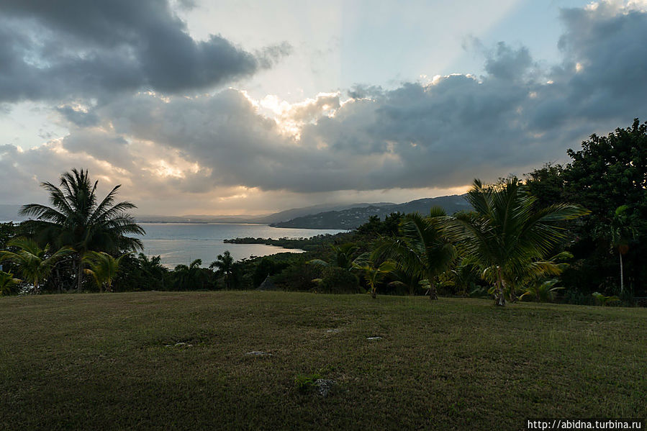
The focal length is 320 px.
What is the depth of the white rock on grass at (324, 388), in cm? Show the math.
Endpoints: (314, 383), (334, 383)
Physical size: about 21.1 cm
Apparent size = 334 - 314 = 20 px
Distance = focal length * physical size / apparent size = 320 * 21.1 / 20 = 337.6 cm
